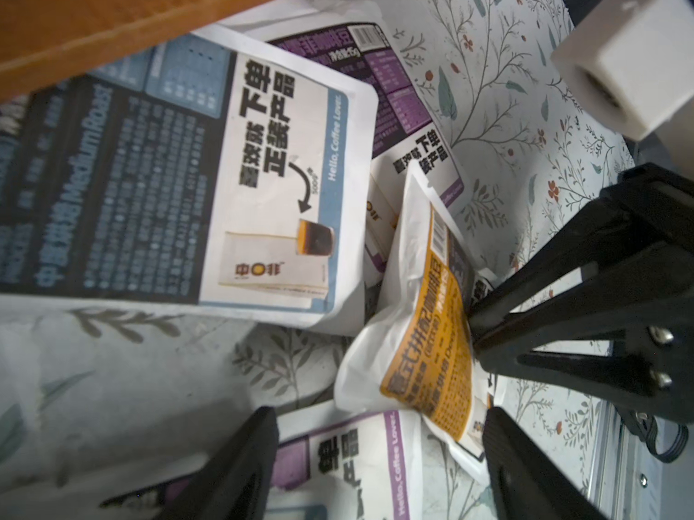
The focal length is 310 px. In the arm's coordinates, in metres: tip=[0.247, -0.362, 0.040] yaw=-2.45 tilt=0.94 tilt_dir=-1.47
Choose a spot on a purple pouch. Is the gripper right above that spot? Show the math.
Purple pouch: pixel (357, 463)
Where the gripper would land: (356, 414)
Error right in the picture ≈ 0.011 m
Error up in the picture ≈ -0.020 m
Picture right, in the arm's axes = (cos(yaw), sin(yaw)) = (cos(-2.45), sin(-2.45)) = (-0.770, -0.638)
Picture up, in the arm's axes = (-sin(yaw), cos(yaw)) = (0.638, -0.770)
Move = error right × picture right + error up × picture up = 0.011 × (-0.770, -0.638) + (-0.020) × (0.638, -0.770) = (-0.021, 0.008) m
Target = tip + move = (0.247, -0.362) + (-0.021, 0.008) = (0.226, -0.354) m
Length of the move = √((-0.021)² + 0.008²) = 0.022 m
Lined up (within 0.02 m)? 0.022 ≥ 0.02, so no
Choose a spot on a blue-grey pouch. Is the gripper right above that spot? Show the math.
Blue-grey pouch: pixel (272, 186)
Where the gripper would land: (356, 414)
Error right in the picture ≈ -0.035 m
Error up in the picture ≈ 0.068 m
Picture right, in the arm's axes = (cos(yaw), sin(yaw)) = (cos(-2.45), sin(-2.45)) = (-0.770, -0.638)
Picture up, in the arm's axes = (-sin(yaw), cos(yaw)) = (0.638, -0.770)
Move = error right × picture right + error up × picture up = -0.035 × (-0.770, -0.638) + 0.068 × (0.638, -0.770) = (0.070, -0.030) m
Target = tip + move = (0.247, -0.362) + (0.070, -0.030) = (0.317, -0.392) m
Length of the move = √(0.070² + (-0.030)²) = 0.076 m
Lined up (within 0.02 m)? 0.076 ≥ 0.02, so no
